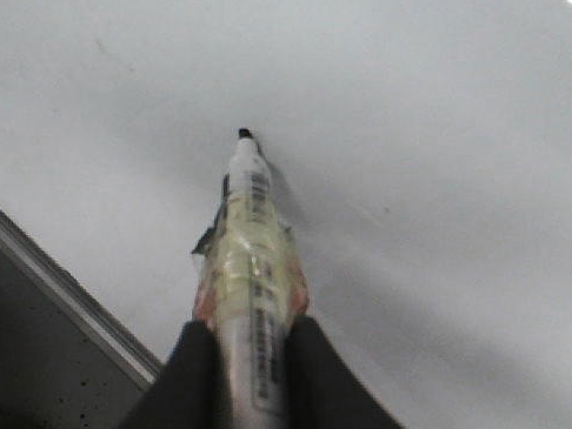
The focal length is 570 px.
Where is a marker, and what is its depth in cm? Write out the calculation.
Location: (251, 297)
Endpoints: (193, 316), (297, 316)
Size in pixels = 297 − 193 = 104 px
True size ≈ 2.2 cm
Depth = focal length × true size ÷ size in pixels = 570 × 2.2 ÷ 104 = 12.1 cm
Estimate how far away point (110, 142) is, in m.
0.21
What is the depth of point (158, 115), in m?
0.20
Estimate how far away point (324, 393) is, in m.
0.09
